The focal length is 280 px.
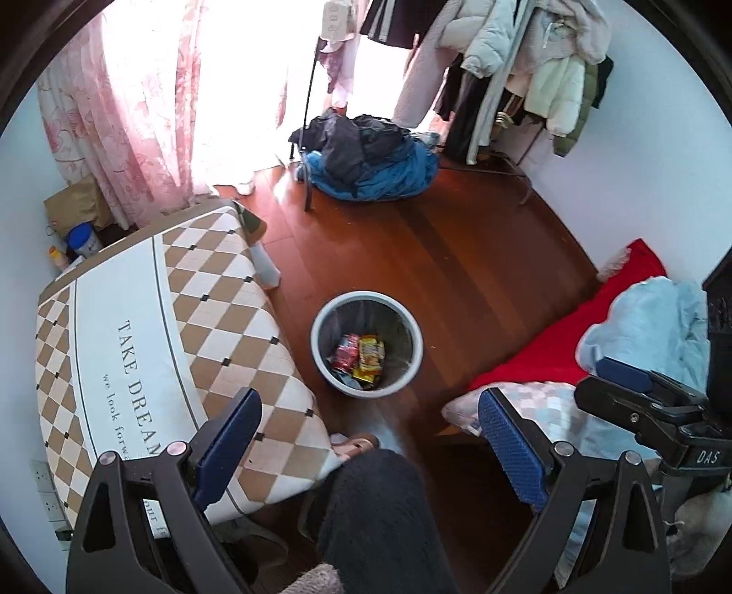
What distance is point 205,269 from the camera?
1.430 ft

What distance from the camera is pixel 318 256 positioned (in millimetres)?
1031

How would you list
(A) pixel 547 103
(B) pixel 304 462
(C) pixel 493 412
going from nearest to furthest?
(C) pixel 493 412
(B) pixel 304 462
(A) pixel 547 103

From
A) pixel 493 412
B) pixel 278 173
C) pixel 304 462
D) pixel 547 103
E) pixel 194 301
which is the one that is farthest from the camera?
pixel 278 173

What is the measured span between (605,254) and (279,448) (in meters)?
1.97

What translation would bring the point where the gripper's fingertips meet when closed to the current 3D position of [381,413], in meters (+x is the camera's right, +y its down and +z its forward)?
(0.044, 0.285, 0.692)

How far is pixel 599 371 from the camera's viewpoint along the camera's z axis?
0.567ft

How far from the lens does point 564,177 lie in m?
1.32

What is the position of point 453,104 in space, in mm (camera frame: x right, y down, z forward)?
(471, -1125, 1171)

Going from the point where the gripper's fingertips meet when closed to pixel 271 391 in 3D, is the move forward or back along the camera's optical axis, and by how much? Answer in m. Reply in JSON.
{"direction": "forward", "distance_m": 0.246}

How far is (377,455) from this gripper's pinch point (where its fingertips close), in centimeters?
28.0

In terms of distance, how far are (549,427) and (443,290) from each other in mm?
745

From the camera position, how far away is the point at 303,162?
3.331 ft

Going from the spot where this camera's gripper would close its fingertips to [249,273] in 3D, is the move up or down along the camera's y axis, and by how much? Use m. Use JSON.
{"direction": "up", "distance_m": 0.099}

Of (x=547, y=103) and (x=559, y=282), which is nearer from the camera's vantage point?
(x=547, y=103)

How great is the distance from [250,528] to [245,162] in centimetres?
129.9

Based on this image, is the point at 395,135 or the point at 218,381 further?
the point at 395,135

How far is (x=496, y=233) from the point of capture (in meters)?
1.32

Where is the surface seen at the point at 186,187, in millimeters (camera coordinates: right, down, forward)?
(-741, -505, 891)

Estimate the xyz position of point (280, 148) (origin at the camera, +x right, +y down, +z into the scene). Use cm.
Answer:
(-41.4, -77.2, 112.7)

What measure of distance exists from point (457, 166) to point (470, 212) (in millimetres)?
335

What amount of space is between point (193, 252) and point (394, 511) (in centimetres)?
53.3

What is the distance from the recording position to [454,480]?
2.497ft

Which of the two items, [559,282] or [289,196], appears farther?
[559,282]

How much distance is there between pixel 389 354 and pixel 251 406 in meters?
0.68

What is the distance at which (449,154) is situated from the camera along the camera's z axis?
3.565ft

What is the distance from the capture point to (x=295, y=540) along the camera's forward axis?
1.891 feet
